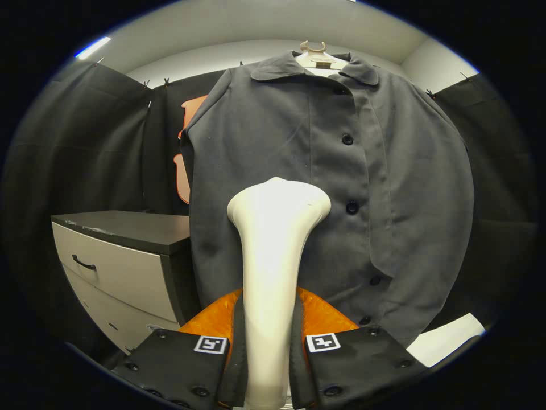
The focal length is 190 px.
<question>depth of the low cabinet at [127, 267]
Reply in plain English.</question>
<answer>227 mm.</answer>
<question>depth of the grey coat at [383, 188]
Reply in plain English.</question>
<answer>Depth: 209 mm.</answer>
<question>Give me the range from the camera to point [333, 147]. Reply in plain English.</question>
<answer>I'd estimate 220 mm.</answer>
